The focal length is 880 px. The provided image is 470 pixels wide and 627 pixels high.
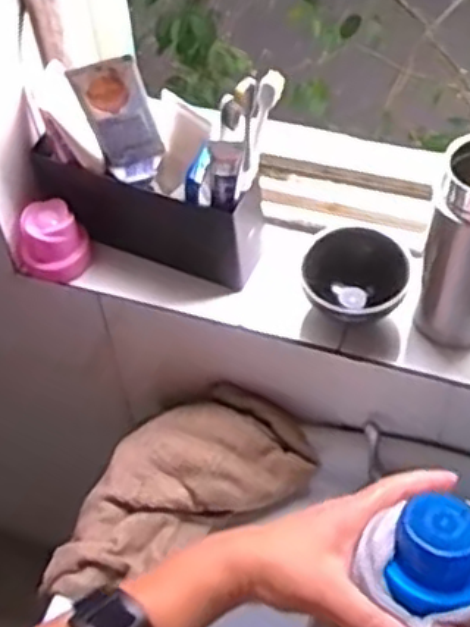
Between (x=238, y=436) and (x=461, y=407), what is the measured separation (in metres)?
0.189

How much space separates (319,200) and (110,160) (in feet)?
0.671

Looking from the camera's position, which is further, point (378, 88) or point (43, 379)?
point (378, 88)

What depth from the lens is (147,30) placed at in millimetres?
2661

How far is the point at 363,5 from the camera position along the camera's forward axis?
2745 mm

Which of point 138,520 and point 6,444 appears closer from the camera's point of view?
point 138,520

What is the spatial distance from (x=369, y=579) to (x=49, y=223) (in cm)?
38.6

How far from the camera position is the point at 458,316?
682 mm

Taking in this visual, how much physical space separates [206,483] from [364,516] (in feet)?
0.745

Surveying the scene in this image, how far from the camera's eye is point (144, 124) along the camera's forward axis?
0.678 m

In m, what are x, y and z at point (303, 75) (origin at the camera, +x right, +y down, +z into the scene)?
(0.212, -0.735, 2.668)

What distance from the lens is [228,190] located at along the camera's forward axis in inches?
26.10

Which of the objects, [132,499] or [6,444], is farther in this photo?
[6,444]

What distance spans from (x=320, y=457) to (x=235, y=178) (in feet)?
0.882

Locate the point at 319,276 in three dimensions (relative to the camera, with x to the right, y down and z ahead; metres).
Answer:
(0.068, -0.030, 0.709)

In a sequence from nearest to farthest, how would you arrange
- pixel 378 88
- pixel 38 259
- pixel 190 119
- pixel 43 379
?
1. pixel 190 119
2. pixel 38 259
3. pixel 43 379
4. pixel 378 88

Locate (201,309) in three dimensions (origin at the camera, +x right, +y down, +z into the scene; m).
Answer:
(-0.028, -0.004, 0.737)

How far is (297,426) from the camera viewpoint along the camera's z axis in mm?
789

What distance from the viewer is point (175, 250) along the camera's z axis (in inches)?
29.51

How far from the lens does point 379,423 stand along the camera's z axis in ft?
2.487

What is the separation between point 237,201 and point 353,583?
290 mm

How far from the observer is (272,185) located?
0.799 m

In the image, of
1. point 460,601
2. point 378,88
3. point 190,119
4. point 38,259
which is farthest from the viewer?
point 378,88
